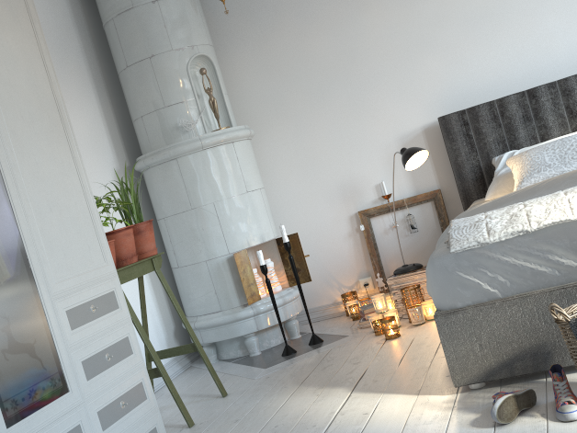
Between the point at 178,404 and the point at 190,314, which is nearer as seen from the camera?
the point at 178,404

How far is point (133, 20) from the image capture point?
479 centimetres

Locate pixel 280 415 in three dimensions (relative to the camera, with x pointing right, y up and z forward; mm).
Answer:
(-33, -836, 3413)

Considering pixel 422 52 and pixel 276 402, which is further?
pixel 422 52

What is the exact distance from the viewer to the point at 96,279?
3.08m

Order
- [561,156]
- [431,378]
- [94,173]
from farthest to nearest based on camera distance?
[94,173] > [561,156] > [431,378]

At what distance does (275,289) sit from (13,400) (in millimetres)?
2047

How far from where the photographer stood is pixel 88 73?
4985mm

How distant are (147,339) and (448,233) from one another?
145 centimetres

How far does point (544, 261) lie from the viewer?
9.41ft

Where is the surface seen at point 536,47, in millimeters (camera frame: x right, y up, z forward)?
(1420, 972, 4882)

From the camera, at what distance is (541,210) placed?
2.94m

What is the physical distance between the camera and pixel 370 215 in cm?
524

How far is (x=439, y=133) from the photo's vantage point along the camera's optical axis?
16.7ft

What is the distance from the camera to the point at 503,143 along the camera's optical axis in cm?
484

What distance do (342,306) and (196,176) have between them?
136cm

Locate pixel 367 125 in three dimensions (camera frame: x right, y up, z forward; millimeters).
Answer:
(489, 570, 5208)

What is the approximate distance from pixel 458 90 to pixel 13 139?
118 inches

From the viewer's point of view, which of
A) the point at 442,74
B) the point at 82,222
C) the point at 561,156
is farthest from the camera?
the point at 442,74

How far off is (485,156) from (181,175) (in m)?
1.78

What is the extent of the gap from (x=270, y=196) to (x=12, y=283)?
2.33 meters

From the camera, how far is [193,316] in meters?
4.93

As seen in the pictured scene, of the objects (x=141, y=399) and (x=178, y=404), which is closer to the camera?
(x=141, y=399)
